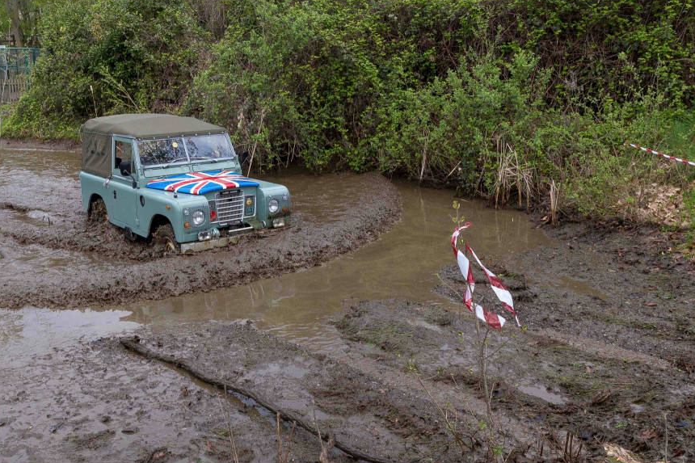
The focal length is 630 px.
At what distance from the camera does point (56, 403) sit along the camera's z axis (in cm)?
516

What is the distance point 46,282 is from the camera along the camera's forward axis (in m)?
7.99

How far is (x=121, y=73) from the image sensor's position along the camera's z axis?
20821mm

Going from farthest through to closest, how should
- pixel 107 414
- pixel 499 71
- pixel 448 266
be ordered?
pixel 499 71 > pixel 448 266 > pixel 107 414

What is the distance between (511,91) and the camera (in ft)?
38.8

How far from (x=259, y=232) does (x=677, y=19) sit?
31.0 ft

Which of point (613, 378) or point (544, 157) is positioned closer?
point (613, 378)

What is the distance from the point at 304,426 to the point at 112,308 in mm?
3785

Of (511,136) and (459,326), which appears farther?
(511,136)

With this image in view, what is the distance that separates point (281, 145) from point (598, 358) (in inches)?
437

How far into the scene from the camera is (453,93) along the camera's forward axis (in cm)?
1274

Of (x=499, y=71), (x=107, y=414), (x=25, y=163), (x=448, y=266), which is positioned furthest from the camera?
(x=25, y=163)

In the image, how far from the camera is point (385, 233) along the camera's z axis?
10273mm

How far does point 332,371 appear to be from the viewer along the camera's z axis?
5.51m

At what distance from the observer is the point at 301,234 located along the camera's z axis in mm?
9497

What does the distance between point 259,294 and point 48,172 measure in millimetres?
11156

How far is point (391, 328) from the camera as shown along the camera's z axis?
6.38m

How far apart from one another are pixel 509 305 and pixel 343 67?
11.9 metres

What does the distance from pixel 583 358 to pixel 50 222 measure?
9.37m

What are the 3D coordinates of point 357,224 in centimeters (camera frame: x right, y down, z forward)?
(16, -12, 1017)

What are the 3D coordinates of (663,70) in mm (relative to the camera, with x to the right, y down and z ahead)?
(6011, -3063, 11835)

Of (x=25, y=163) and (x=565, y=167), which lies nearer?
(x=565, y=167)

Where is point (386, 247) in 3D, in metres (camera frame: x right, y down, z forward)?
(0.59, 0.24, 9.49)
